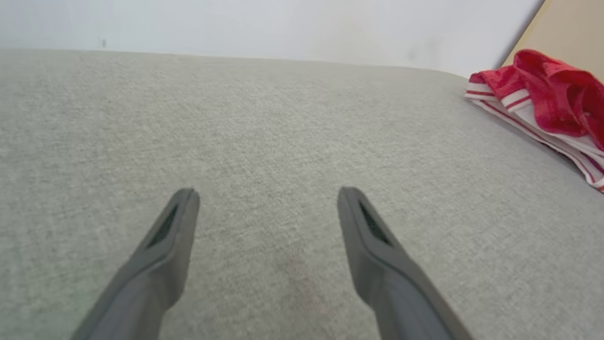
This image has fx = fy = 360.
The camera depth at the garment seen at (x=581, y=122) is 28.4 centimeters.
The spot at (x=344, y=11) has a depth from the camera of 55.9 centimeters.
Between the spot at (x=380, y=14) and the spot at (x=237, y=208), the greater distance from the camera belongs to the spot at (x=380, y=14).
Of the two, the spot at (x=191, y=169) and the spot at (x=5, y=300), the farther is the spot at (x=191, y=169).
